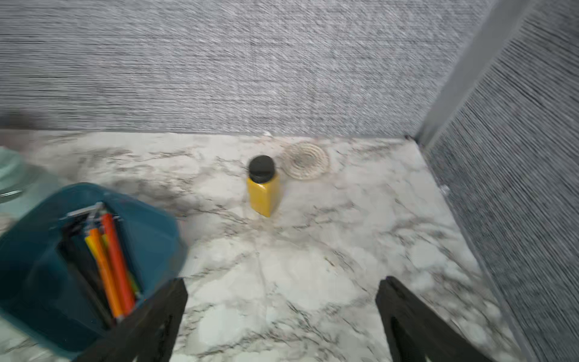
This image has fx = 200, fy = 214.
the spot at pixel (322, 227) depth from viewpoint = 35.9 cm.
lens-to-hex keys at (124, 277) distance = 30.0 cm.
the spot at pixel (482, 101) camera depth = 37.5 cm.
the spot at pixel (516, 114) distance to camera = 33.2 cm.
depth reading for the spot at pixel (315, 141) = 48.6 cm.
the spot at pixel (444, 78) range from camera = 38.3 cm.
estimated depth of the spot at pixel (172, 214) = 37.8 cm.
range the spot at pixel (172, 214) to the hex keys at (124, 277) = 11.2 cm.
